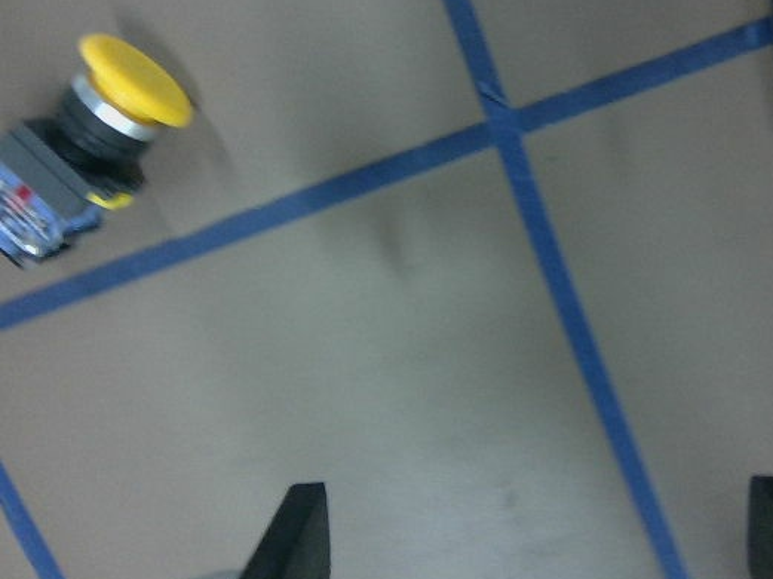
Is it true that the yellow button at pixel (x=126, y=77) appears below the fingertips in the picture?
No
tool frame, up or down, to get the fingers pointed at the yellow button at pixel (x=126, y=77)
Up
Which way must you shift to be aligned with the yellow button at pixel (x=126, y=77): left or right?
Left
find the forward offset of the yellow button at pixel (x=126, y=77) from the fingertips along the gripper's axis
6.9 centimetres
